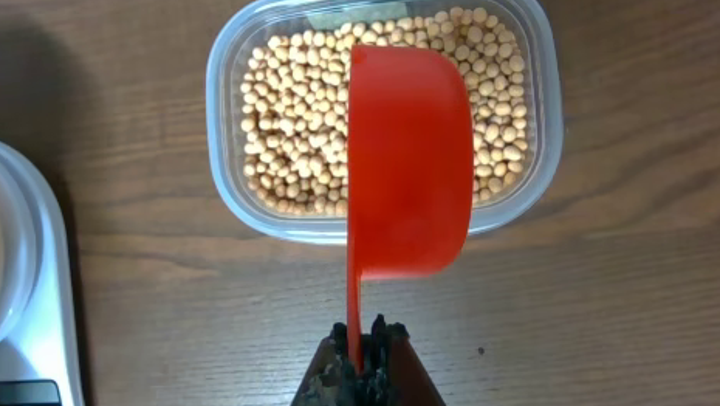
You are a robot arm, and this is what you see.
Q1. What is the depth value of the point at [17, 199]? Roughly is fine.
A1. 30 centimeters.

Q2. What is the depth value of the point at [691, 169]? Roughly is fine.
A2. 27 centimeters.

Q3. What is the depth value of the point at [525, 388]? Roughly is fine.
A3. 29 centimeters.

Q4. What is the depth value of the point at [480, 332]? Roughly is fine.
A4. 29 centimeters.

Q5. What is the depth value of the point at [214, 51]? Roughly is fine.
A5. 24 centimeters.

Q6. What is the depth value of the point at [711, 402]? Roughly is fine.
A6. 27 centimeters.

